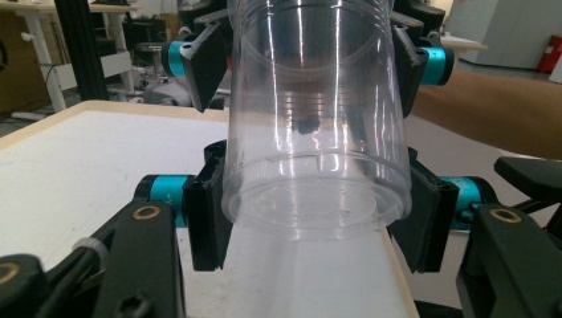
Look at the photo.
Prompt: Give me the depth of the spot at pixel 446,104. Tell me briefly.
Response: Depth: 29.0 cm.

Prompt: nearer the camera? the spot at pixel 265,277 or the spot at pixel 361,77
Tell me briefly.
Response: The spot at pixel 361,77, it seems.

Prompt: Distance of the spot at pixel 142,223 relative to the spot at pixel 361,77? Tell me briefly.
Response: It comes to 7.1 cm.

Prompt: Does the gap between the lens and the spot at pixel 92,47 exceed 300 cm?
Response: No

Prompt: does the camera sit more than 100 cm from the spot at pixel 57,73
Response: Yes

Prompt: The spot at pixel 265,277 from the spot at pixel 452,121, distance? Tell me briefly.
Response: Just about 24.6 cm.

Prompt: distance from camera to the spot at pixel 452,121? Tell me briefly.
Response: It's about 30.1 cm away.

